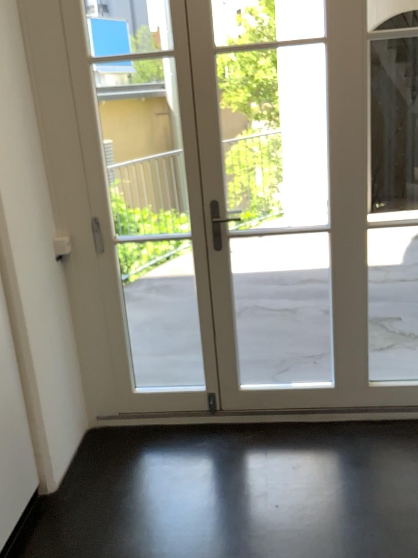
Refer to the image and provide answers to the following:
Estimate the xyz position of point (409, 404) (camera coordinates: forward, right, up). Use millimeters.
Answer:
(3010, 959, -598)

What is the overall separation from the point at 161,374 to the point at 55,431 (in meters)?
0.63

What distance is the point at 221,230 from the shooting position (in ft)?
9.44

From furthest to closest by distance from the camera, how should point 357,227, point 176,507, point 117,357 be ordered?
point 117,357 → point 357,227 → point 176,507

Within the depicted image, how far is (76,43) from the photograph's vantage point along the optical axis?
8.90 feet

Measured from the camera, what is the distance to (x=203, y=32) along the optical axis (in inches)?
104

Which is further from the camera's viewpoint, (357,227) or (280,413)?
(280,413)

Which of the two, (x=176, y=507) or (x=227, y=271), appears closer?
(x=176, y=507)

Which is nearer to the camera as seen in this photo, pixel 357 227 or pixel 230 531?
pixel 230 531

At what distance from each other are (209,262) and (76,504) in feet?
3.90

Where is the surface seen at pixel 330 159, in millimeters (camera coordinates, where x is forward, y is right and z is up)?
(2727, 521, 513)

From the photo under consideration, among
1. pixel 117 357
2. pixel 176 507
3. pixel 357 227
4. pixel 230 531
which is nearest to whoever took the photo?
pixel 230 531

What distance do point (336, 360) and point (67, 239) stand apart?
1.37m

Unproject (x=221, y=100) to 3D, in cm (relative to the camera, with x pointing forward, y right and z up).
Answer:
(272, 5, 76)

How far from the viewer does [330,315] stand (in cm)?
293

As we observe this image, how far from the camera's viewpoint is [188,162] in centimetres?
280

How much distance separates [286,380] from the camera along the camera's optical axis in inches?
132

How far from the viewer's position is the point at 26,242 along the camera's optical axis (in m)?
2.54

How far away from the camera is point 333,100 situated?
2.66m

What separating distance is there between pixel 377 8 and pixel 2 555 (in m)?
2.54

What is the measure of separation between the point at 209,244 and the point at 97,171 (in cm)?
61

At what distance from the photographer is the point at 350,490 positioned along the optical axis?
2531 mm

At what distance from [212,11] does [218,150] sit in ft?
1.84
